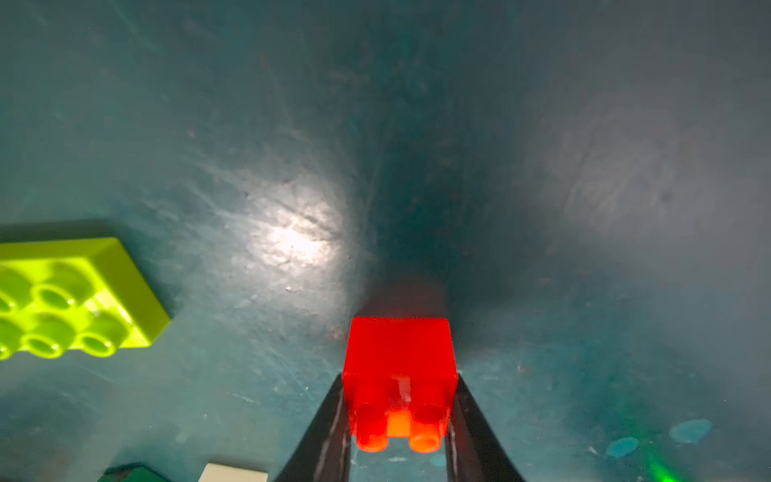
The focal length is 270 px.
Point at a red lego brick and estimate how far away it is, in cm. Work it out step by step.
Pixel: (400, 374)
Endpoints: (342, 383), (456, 385)
Apparent span = √((456 − 342)² + (385 − 383)²) = 114 px
Physical span ≈ 3.1 cm
Distance from the camera = focal length × physical span / apparent span = 270 × 3.1 / 114 = 7.3 cm
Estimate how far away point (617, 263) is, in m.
0.081
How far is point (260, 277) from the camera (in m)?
0.086
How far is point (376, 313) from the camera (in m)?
0.091
